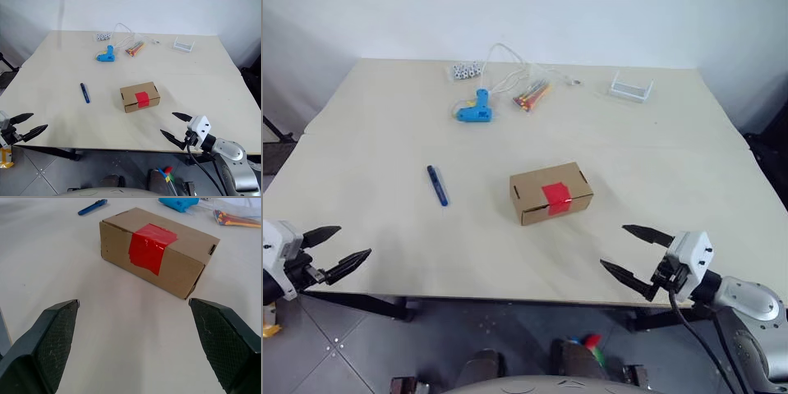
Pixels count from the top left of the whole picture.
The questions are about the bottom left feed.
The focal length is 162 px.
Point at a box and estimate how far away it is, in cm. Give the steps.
Pixel: (163, 259)
Edges: (104, 219), (203, 270)
Apparent size = √((203 - 104)² + (270 - 219)²) = 111 px
Physical size ≈ 14.9 cm
Depth = focal length × physical size / apparent size = 162 × 14.9 / 111 = 21.7 cm
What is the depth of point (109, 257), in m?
0.26
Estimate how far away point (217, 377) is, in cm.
7.2
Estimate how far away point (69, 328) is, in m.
0.09
